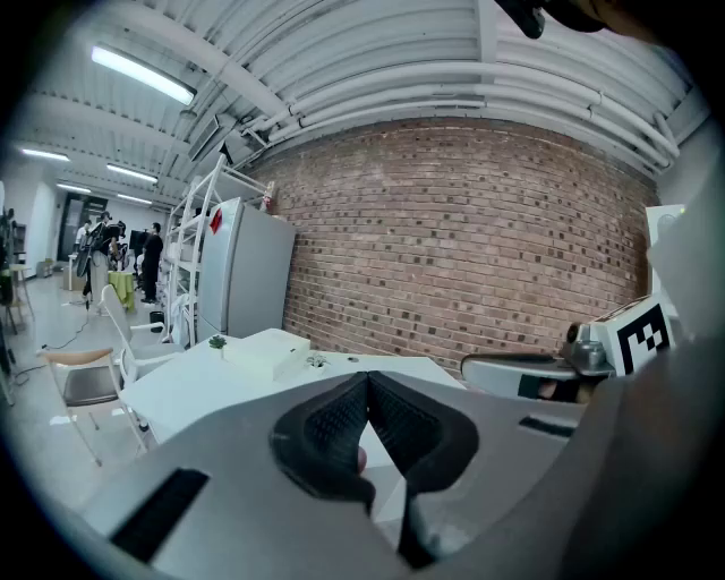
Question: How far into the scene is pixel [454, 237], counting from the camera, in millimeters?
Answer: 956mm

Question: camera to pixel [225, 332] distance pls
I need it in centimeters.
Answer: 94.6cm

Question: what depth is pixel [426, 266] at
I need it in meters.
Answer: 1.023m

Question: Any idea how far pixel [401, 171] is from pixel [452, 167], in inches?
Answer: 14.3in

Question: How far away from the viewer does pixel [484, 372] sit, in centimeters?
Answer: 12.1cm

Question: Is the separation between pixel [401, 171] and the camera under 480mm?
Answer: No

